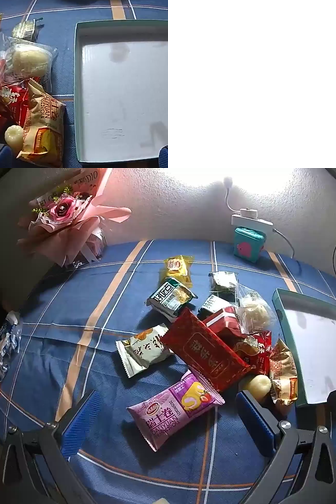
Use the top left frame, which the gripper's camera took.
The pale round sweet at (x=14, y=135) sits 19.7cm from the camera.
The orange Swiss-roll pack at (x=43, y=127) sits 18.8cm from the camera.
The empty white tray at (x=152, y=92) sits 24.8cm from the camera.
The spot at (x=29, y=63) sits 23.5cm from the camera.
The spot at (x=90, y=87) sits 26.3cm from the camera.
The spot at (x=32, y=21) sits 34.0cm from the camera.
